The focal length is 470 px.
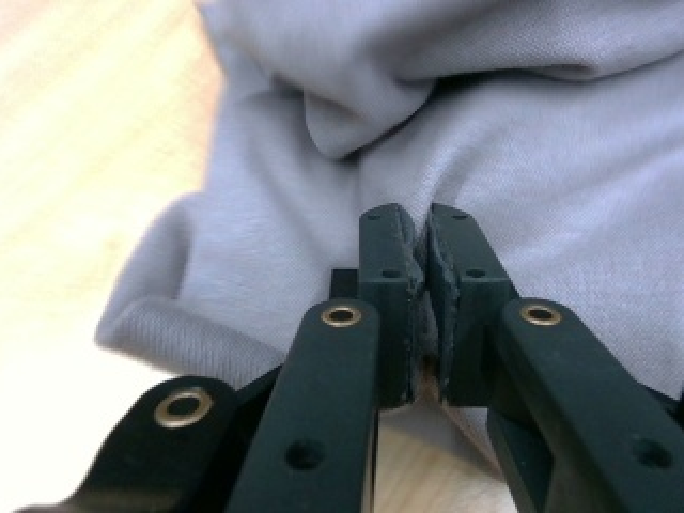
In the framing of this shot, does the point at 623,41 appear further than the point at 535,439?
Yes

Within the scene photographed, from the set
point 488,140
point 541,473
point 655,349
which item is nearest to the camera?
point 541,473

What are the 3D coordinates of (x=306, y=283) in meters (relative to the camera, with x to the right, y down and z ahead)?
(-0.008, 0.006, 0.108)

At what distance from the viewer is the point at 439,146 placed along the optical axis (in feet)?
0.365

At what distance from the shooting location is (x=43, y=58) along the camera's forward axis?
0.635ft

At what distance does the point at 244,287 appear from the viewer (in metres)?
0.111

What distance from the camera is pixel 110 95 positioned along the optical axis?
0.182 m

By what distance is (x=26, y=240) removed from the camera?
157mm

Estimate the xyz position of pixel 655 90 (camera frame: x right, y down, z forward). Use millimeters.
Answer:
(88, -47, 123)

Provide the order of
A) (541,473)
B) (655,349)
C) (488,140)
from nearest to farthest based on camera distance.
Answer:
(541,473), (655,349), (488,140)

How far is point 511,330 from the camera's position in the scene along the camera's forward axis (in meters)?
0.068

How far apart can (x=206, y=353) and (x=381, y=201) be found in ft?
0.171

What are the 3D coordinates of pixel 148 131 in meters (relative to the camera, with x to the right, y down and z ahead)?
(-0.069, -0.045, 0.173)

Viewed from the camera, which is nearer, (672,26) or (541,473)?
(541,473)

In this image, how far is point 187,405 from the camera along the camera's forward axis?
6.4 cm

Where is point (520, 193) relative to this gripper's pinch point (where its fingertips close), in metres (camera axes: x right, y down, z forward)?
(0.024, -0.017, 0.000)

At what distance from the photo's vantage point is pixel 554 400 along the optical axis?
55 mm

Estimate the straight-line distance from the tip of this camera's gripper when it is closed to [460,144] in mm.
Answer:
31

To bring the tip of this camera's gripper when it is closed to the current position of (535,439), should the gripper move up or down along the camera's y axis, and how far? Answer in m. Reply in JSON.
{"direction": "down", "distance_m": 0.026}

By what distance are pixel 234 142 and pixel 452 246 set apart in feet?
0.261

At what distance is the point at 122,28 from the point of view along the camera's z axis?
19.8 centimetres

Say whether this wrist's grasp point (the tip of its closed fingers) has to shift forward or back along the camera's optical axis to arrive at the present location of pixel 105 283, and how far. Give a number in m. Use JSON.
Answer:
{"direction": "forward", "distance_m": 0.038}

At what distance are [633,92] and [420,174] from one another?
69 millimetres

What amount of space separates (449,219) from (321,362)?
0.049 metres

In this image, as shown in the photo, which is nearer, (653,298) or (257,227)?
(653,298)

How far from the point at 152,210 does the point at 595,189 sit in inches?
5.27
